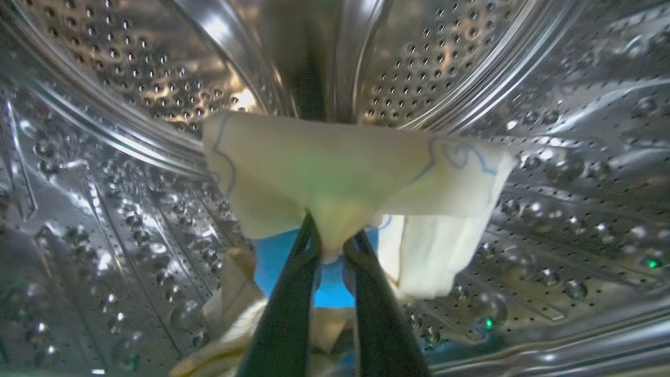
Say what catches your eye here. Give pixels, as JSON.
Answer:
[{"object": "washing machine", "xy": [131, 78]}]

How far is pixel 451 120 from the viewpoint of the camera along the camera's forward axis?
0.855ft
